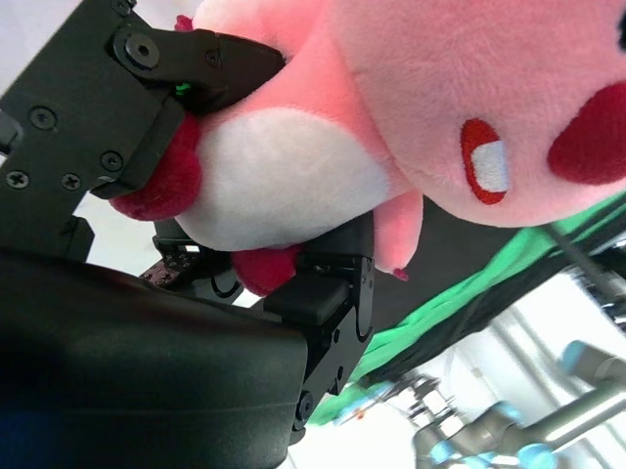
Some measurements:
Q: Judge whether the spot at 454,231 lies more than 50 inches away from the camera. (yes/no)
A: no
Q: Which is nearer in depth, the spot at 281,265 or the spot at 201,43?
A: spot at 201,43
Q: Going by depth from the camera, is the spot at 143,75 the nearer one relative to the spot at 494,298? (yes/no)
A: yes
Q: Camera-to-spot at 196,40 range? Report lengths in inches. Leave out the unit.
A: 3.2
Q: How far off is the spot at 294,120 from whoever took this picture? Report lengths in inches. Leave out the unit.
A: 3.4
